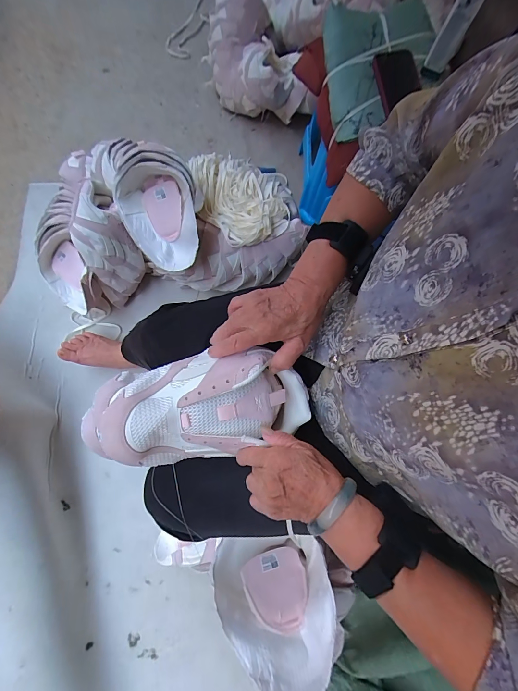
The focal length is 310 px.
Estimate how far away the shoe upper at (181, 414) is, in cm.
36.9
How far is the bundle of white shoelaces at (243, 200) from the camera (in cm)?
75.2
